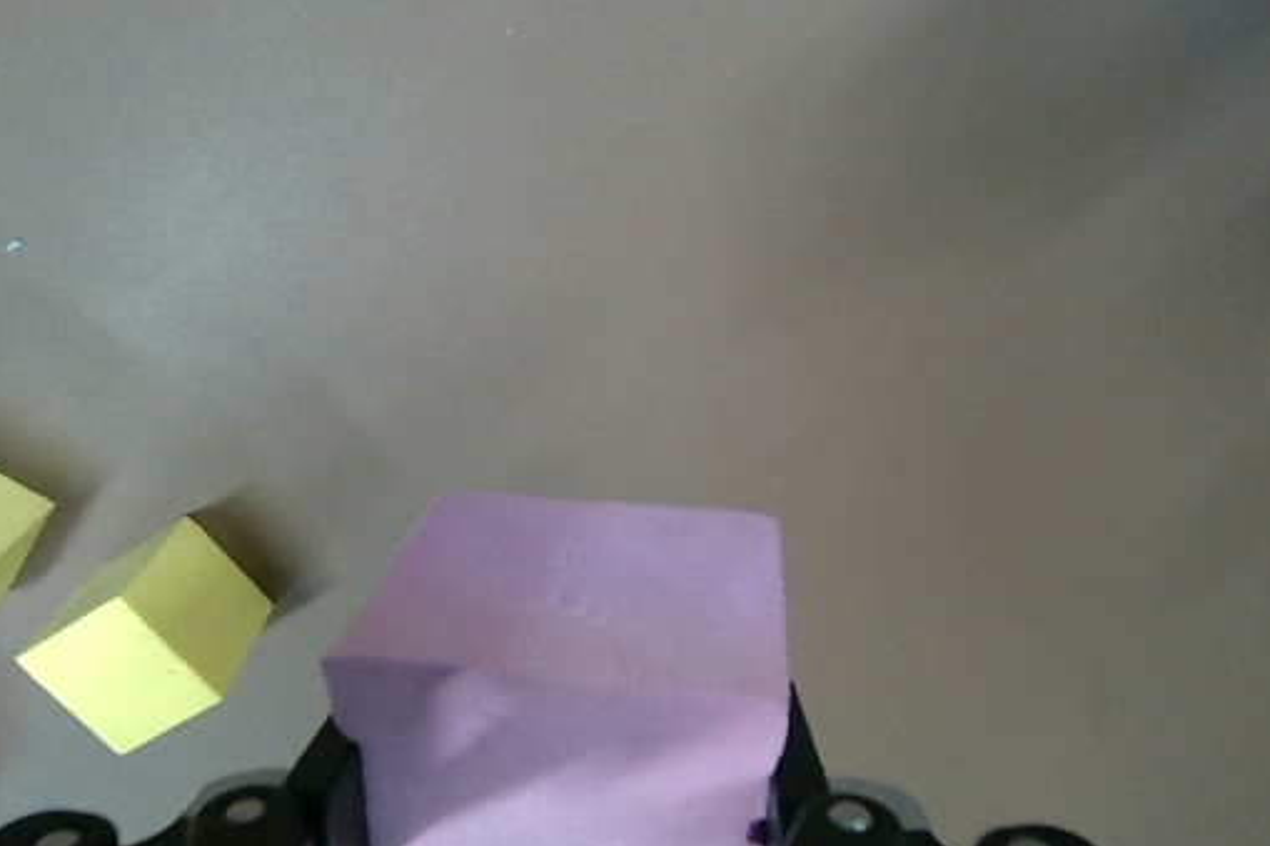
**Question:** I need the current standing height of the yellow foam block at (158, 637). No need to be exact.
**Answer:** 63 mm

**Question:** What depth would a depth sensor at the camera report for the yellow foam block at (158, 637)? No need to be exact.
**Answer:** 374 mm

